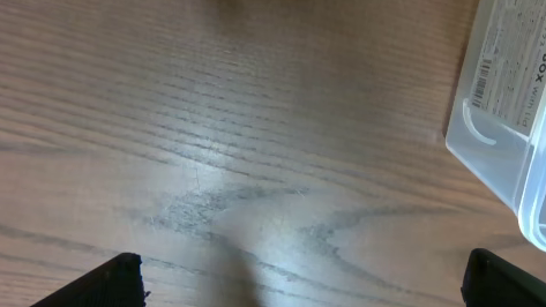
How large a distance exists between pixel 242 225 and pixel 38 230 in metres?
0.130

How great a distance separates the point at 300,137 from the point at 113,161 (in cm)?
11.6

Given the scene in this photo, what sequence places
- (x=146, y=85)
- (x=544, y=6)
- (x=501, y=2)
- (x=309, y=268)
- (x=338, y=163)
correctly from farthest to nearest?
(x=309, y=268), (x=338, y=163), (x=146, y=85), (x=501, y=2), (x=544, y=6)

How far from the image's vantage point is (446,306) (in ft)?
0.946

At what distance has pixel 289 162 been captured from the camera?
0.241 metres

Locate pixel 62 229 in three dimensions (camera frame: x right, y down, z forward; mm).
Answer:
(-135, 49, 251)

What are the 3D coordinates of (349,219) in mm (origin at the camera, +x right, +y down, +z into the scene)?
(53, 46, 257)

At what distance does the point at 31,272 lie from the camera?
261mm

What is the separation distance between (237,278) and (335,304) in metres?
0.077

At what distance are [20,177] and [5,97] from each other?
49mm

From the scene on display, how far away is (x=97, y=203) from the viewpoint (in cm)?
24.6

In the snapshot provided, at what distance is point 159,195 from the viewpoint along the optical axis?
0.806ft

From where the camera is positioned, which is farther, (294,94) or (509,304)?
(294,94)

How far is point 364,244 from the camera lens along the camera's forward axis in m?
0.265

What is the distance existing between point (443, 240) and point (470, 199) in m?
0.036

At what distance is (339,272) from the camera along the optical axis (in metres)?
0.272

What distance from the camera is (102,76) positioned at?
21.8 centimetres

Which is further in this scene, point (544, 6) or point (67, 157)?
point (67, 157)

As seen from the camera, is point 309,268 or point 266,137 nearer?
point 266,137

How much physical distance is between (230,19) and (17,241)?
19.8cm

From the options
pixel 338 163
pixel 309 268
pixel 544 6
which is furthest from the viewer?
pixel 309 268

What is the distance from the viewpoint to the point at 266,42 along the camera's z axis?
215 millimetres

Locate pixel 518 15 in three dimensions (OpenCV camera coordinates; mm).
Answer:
(117, -65, 167)
